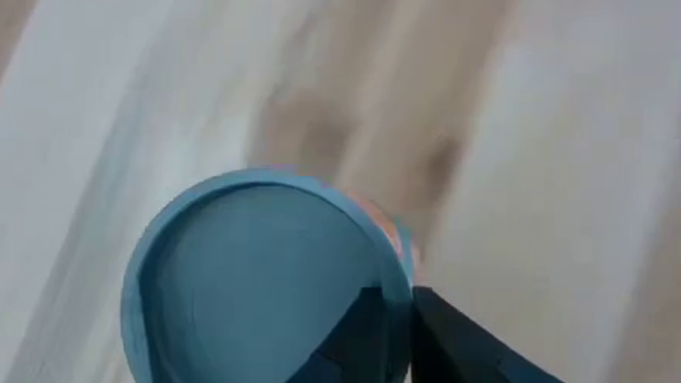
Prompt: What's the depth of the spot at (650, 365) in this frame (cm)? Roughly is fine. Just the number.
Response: 20

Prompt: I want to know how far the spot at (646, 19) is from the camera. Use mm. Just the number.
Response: 222

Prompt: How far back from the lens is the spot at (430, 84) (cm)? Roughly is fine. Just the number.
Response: 21

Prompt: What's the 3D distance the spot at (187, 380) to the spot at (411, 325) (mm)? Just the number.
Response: 54

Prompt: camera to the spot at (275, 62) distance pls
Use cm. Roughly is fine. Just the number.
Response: 21

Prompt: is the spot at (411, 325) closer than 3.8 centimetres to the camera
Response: No

